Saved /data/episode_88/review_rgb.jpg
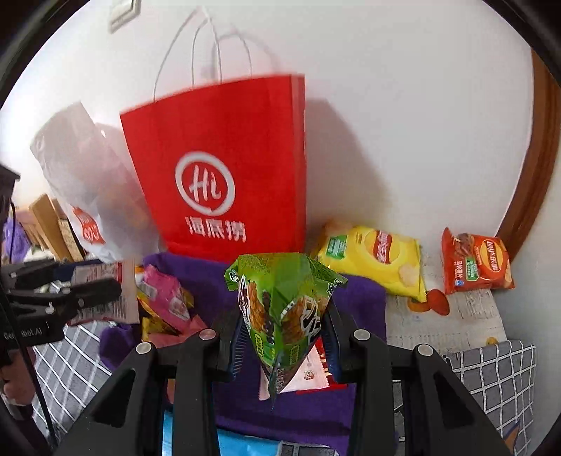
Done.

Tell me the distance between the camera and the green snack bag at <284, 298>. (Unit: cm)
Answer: ~7.2 centimetres
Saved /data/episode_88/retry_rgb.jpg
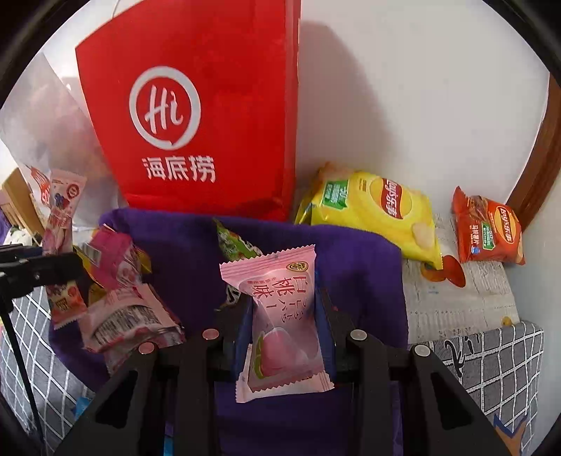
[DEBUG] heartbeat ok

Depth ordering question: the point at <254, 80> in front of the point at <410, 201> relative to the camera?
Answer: yes
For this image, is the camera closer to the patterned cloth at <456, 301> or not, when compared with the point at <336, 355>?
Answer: no
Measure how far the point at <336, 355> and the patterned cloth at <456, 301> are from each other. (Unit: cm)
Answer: ~22.8 centimetres
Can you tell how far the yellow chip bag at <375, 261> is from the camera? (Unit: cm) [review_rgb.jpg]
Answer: ~29.1 centimetres
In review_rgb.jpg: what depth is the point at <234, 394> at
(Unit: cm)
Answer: ~18.9 centimetres
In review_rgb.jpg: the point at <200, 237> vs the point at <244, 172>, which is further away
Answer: the point at <200, 237>
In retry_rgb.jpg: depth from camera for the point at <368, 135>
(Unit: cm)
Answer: ~24.9 centimetres
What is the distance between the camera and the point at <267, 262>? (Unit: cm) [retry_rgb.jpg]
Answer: ~11.3 centimetres
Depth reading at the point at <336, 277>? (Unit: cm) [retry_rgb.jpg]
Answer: ~20.1 centimetres
